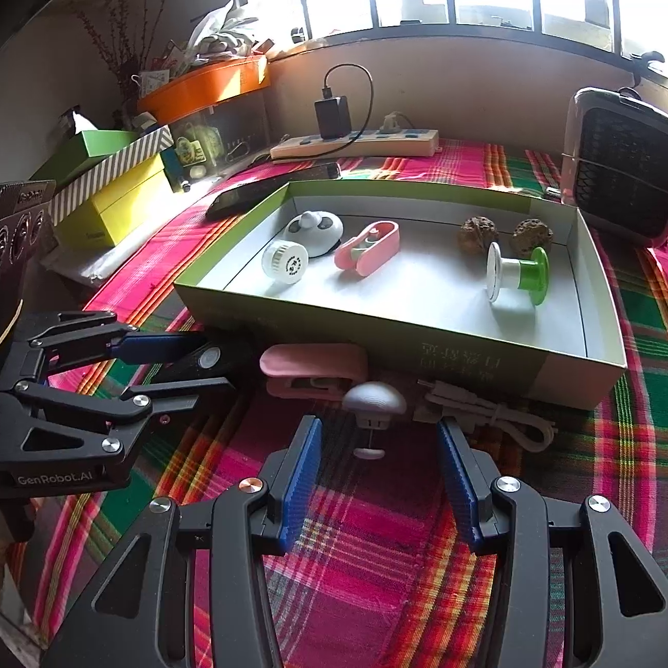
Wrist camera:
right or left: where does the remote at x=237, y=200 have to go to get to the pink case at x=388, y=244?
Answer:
right
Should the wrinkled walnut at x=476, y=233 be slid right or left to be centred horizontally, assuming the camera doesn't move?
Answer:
left
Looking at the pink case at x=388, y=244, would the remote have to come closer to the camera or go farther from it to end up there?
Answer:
closer
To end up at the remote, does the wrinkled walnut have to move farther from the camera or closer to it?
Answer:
farther
